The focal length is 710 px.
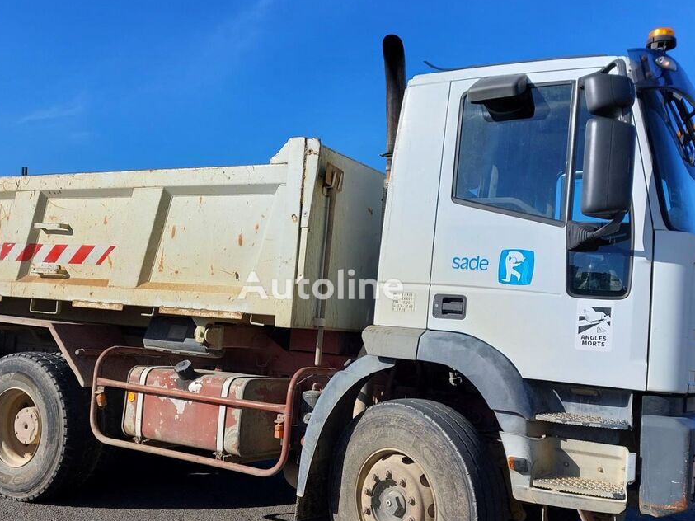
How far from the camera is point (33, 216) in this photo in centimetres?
573

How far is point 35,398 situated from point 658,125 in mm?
4700

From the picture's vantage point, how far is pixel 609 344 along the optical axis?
11.8 feet

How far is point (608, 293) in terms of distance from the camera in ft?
11.9

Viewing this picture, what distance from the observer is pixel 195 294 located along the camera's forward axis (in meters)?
4.85

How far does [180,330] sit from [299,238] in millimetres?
1307

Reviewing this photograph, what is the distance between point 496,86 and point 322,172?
3.86ft

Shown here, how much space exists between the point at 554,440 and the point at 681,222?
132cm

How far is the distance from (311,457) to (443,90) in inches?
91.4

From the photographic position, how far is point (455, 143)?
164 inches

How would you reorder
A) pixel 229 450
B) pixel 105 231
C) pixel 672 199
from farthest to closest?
1. pixel 105 231
2. pixel 229 450
3. pixel 672 199

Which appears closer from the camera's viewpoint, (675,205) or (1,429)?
(675,205)

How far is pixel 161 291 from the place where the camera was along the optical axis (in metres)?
5.02

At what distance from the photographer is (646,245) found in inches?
141

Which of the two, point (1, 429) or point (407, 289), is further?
point (1, 429)

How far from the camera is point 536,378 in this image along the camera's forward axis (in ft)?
12.2

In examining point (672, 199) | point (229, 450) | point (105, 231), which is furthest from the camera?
point (105, 231)

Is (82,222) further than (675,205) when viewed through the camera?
Yes

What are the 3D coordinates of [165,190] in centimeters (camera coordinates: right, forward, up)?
(-132, 513, 51)

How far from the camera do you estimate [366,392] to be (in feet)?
14.4

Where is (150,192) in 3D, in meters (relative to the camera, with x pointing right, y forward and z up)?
(-1.45, 5.18, 0.50)

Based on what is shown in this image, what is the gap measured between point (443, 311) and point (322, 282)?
0.90 meters

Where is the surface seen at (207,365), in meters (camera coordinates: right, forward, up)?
(-1.02, 5.09, -0.76)
